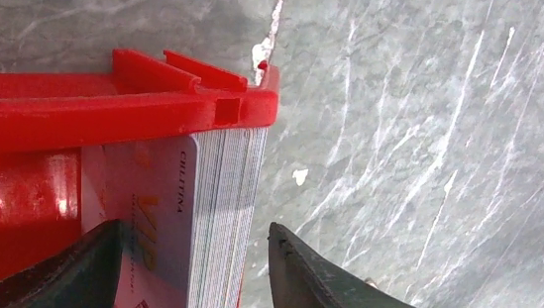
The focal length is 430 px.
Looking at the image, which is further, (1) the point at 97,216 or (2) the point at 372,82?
(2) the point at 372,82

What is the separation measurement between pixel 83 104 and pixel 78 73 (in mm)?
79

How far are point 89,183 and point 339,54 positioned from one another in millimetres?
149

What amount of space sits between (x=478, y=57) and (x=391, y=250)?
15.8 cm

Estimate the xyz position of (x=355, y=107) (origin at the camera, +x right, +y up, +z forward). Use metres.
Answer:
(0.048, 0.027, 0.267)

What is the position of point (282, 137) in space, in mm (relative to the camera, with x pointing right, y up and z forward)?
(5, 9, 238)

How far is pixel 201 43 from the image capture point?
7.36 inches

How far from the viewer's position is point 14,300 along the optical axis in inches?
2.86

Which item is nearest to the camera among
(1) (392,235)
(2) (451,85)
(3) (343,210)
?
(3) (343,210)

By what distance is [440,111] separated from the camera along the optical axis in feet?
1.073

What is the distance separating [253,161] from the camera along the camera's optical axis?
0.419ft

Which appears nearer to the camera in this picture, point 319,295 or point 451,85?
point 319,295

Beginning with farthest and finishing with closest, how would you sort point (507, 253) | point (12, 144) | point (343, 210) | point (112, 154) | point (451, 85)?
point (507, 253), point (451, 85), point (343, 210), point (112, 154), point (12, 144)

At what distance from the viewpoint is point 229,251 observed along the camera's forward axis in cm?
13.5

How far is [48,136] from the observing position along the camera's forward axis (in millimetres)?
85

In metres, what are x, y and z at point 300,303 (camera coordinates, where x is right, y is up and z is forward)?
(0.006, -0.034, 0.095)

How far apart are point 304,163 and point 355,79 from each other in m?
0.056

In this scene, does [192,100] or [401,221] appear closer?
[192,100]

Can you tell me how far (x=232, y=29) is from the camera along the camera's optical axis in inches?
7.65

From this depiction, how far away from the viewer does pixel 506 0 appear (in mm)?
325

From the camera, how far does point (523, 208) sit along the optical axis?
20.01 inches

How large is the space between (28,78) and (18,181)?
0.041 metres

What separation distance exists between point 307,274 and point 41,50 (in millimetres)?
123
